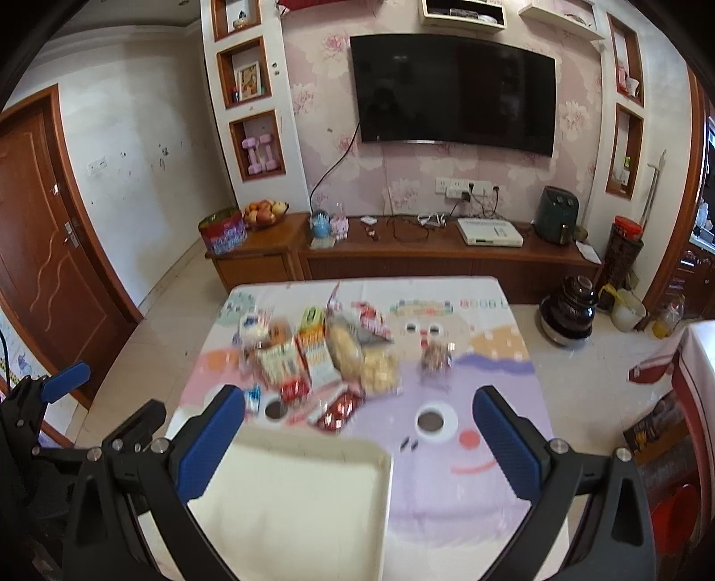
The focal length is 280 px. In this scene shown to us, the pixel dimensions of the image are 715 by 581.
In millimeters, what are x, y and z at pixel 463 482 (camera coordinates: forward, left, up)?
(296, -142, -237)

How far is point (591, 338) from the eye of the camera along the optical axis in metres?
1.167

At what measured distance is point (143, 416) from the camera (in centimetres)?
10.6

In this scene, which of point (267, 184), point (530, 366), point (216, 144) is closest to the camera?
point (530, 366)

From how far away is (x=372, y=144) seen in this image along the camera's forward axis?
129.5cm

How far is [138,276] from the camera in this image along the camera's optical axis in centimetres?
170.9

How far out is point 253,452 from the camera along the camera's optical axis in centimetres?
35.5

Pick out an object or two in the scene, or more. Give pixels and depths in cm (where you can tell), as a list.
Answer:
- dark pot (568, 309): 108.0 cm
- wall television (452, 89): 97.1 cm
- white plastic bin (290, 505): 29.3 cm
- door (40, 250)
- wooden TV cabinet (402, 254): 129.5 cm
- cartoon-print table (486, 371): 42.4 cm

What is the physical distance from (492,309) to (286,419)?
1.490 ft

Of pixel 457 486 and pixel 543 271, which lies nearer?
pixel 457 486

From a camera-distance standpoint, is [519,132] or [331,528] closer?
[331,528]

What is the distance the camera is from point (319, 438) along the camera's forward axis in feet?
0.991

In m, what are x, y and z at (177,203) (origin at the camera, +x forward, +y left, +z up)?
(2.052, 1.725, 0.996)

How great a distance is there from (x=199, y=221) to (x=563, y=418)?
3.307m

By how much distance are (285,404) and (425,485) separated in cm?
25.2

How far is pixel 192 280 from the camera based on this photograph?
201.6cm

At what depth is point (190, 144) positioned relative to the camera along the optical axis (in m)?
2.015

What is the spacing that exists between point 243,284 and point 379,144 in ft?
3.483
